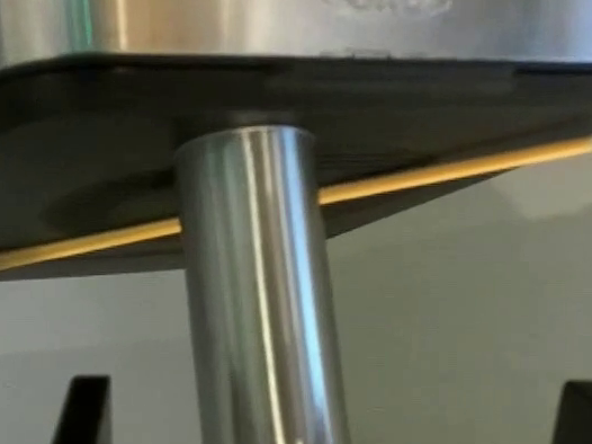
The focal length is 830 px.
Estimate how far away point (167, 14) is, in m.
0.15
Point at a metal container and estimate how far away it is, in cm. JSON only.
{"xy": [258, 308], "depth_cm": 16.8}
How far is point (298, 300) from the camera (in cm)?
17.0
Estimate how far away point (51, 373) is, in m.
0.64
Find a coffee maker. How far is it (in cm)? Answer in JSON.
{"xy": [224, 2], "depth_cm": 15.5}
